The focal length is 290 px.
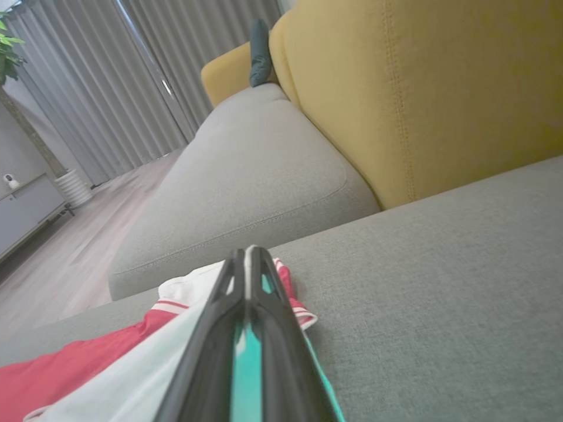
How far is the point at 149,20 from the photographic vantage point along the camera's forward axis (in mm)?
2962

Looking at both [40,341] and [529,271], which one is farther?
[40,341]

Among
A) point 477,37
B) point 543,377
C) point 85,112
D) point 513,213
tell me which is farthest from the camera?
point 85,112

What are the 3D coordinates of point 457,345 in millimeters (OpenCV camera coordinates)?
(103, 79, 175)

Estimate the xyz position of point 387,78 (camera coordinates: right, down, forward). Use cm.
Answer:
(13.1, -16.4, 38.9)

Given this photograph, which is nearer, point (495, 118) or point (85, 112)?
point (495, 118)

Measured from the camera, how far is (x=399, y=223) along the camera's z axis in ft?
1.010

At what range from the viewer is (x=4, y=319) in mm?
1294

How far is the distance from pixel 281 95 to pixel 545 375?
1.715 m

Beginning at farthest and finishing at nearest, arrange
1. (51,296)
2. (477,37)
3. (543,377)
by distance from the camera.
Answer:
(51,296) → (477,37) → (543,377)

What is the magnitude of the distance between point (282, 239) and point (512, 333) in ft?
1.164

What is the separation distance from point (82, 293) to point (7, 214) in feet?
4.919

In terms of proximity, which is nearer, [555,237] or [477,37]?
[555,237]

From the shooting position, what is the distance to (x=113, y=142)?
3409 millimetres

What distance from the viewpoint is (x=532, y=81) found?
37.2 cm

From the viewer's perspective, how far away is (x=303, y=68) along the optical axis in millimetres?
923

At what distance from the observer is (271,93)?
5.918 feet

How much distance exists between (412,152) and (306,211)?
6.90 inches

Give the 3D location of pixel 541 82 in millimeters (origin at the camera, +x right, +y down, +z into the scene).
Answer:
(303, -150, 374)

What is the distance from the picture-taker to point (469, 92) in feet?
1.232

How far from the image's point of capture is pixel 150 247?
54.4 centimetres

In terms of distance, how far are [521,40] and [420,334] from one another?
0.357m

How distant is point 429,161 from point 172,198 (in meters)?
0.537
